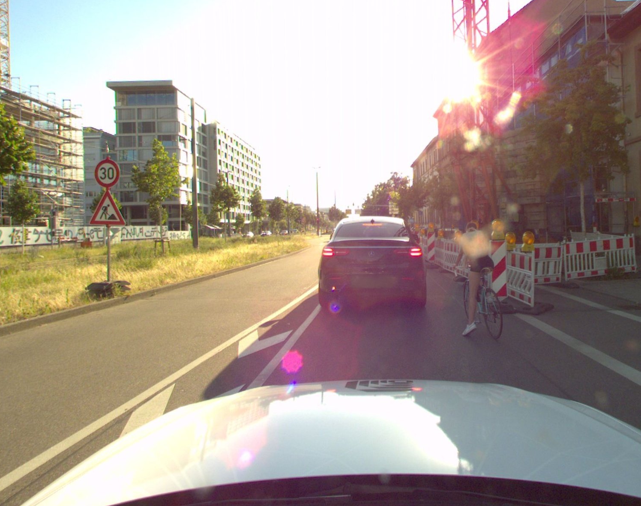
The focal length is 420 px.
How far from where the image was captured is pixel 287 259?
65.5ft

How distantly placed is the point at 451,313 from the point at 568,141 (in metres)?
6.88

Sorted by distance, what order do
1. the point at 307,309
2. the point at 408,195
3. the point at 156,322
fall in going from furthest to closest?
the point at 408,195 → the point at 307,309 → the point at 156,322

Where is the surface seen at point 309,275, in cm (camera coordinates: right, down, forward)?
(-26, 65, 1325)

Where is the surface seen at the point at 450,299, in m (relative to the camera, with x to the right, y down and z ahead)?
(2.75, 0.94, 8.44)

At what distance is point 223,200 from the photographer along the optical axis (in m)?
31.6

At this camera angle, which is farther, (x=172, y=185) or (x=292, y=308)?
(x=172, y=185)

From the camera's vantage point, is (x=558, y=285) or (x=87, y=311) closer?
(x=87, y=311)

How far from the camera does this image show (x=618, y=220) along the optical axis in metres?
14.9

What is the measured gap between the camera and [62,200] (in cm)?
6798

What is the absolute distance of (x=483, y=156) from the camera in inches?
589

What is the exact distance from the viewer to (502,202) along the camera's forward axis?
46.6 feet

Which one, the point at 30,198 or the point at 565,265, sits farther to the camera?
the point at 30,198

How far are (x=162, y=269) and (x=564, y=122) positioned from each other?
1259cm

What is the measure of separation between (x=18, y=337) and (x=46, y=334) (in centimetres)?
30

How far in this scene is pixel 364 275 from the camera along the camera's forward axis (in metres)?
7.10

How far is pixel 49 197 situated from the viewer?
217ft

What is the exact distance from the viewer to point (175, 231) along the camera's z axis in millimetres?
81095

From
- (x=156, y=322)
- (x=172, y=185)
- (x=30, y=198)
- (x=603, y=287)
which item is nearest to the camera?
(x=156, y=322)

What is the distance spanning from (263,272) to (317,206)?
2382 inches

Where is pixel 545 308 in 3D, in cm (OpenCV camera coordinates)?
(397, 96, 691)

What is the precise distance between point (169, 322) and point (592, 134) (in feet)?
39.4

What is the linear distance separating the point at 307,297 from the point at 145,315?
3050mm
